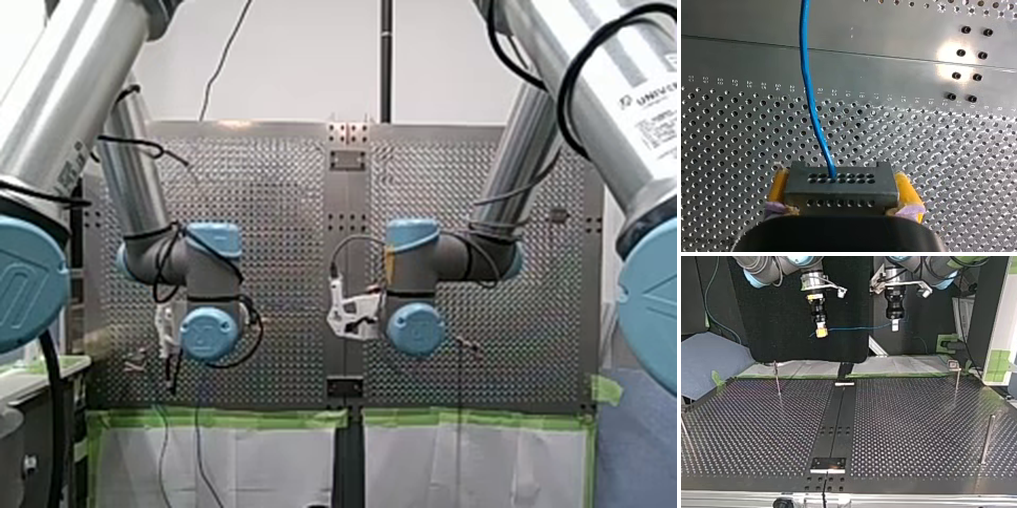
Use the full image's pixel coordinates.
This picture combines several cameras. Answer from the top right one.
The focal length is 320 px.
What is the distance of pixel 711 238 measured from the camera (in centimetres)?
51.0

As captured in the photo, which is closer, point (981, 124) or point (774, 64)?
point (774, 64)

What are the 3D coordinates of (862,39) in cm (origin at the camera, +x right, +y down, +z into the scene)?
(1.8, -11.7, 43.1)

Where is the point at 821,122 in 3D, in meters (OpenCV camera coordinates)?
(-0.041, -0.005, 0.461)

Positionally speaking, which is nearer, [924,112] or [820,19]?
[820,19]

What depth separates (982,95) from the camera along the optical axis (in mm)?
460

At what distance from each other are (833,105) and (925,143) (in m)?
0.15

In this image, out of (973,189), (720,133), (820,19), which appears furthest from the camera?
(973,189)

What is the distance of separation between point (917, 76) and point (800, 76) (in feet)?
0.54

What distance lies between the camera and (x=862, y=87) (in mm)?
449

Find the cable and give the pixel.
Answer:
[811,99]

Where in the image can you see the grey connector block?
[838,185]

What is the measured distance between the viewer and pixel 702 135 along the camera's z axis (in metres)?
0.46

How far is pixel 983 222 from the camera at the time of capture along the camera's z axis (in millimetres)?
522

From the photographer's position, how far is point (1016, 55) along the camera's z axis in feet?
1.46

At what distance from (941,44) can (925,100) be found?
78 mm

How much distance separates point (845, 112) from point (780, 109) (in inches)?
3.71

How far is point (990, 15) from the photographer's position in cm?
42.9

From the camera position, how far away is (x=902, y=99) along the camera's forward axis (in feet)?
1.50
